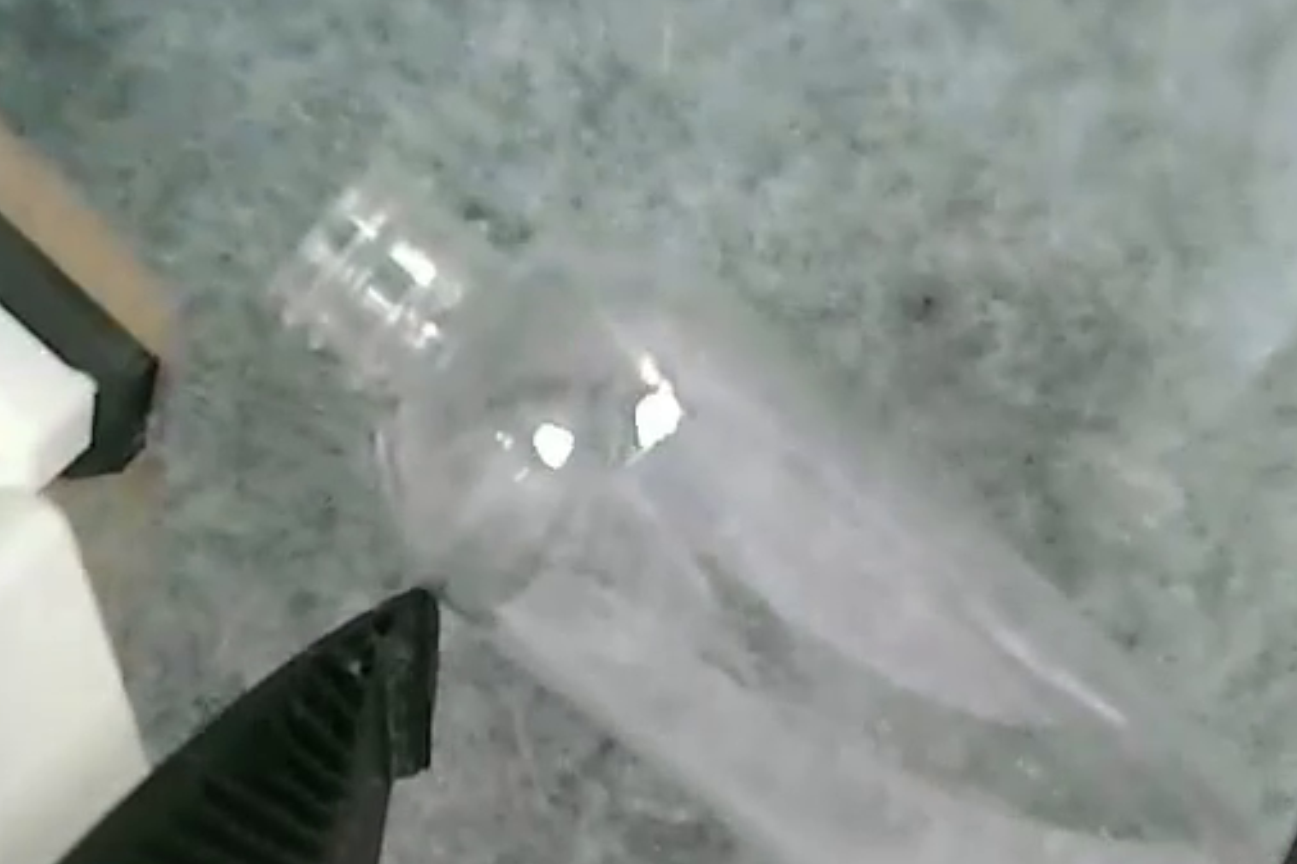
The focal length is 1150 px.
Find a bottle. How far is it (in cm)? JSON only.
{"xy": [621, 483], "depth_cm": 13.6}
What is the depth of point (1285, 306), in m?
0.13
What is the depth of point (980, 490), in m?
0.14
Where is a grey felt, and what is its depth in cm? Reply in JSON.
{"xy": [990, 101], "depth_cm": 12.2}
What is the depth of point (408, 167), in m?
0.13
